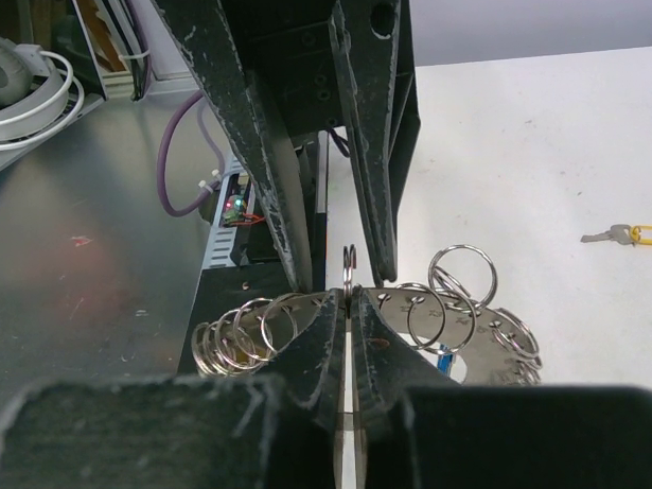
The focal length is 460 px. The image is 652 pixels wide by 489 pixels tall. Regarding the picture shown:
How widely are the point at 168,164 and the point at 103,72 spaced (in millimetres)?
212

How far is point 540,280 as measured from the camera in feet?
1.338

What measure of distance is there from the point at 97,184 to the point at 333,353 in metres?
0.584

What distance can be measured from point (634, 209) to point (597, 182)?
0.159ft

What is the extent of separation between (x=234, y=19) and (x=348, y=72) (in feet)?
0.131

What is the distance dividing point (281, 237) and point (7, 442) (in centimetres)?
12.3

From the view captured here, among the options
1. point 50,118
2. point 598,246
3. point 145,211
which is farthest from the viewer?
point 50,118

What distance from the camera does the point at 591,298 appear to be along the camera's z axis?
0.389 metres

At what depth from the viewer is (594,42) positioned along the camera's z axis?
0.681 metres

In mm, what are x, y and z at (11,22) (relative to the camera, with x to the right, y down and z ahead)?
(-470, -332, 709)

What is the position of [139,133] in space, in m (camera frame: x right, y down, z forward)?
(-0.259, -0.156, 0.654)

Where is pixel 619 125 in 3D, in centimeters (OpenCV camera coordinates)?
(35.8, -14.5, 53.2)

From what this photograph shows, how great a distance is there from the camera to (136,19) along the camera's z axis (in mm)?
682

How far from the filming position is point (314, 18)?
0.155m

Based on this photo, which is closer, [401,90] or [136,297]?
[401,90]

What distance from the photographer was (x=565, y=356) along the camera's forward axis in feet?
1.177

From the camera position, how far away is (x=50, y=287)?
488 millimetres

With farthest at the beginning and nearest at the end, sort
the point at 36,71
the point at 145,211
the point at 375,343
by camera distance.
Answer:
the point at 36,71 → the point at 145,211 → the point at 375,343

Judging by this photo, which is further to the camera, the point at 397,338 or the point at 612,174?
the point at 612,174

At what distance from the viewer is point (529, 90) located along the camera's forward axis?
0.601 m

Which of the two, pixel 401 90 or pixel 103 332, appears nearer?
pixel 401 90

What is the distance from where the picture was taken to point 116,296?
1.533ft

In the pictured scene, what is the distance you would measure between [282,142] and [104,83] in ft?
2.123
